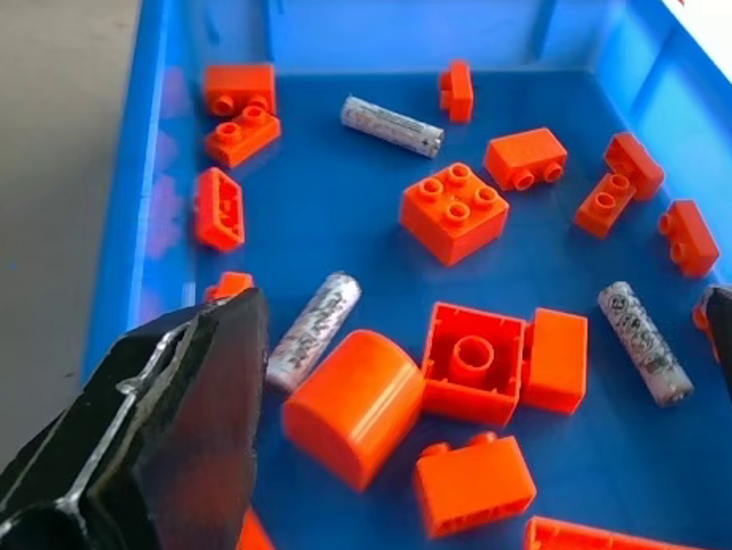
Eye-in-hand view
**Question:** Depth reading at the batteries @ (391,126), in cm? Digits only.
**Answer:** 27

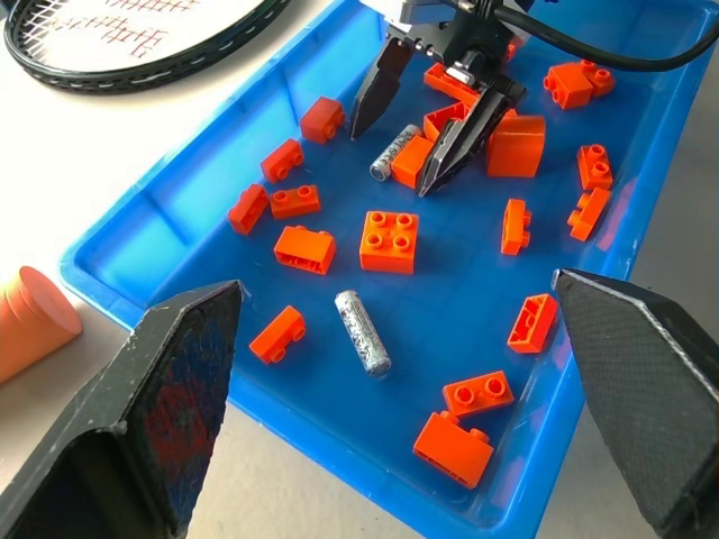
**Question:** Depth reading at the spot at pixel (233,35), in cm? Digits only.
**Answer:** 37

